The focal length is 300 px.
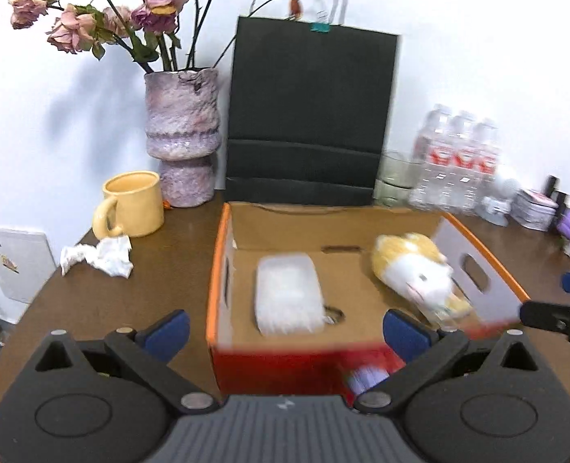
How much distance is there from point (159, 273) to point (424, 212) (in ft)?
1.256

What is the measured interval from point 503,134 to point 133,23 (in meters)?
0.753

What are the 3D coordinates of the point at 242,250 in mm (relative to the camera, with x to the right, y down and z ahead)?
(-59, 27, 420)

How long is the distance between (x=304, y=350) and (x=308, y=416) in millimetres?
156

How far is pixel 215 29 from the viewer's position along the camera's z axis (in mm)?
459

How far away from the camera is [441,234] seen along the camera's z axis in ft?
1.418

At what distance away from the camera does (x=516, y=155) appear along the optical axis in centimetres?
57.5

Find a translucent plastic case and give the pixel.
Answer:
(288, 294)

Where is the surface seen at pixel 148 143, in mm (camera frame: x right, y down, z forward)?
(-231, -149, 465)

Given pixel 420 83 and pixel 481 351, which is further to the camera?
pixel 420 83

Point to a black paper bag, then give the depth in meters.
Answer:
[309,119], 0.450 meters

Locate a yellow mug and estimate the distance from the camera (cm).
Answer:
(134, 204), 40.7 cm

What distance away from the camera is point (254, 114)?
443 millimetres

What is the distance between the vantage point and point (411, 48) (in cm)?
47.6

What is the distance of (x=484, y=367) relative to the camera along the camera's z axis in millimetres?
63

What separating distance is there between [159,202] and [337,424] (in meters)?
0.459

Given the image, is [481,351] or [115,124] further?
[115,124]

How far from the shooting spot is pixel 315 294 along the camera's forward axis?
290 mm

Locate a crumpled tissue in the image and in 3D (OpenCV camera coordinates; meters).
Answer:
[101, 254], at (-0.251, 0.031, 0.361)

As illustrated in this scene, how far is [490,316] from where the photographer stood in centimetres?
30.4

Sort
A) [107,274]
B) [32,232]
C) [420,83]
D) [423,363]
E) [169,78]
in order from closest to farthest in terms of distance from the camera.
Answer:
1. [423,363]
2. [107,274]
3. [169,78]
4. [420,83]
5. [32,232]
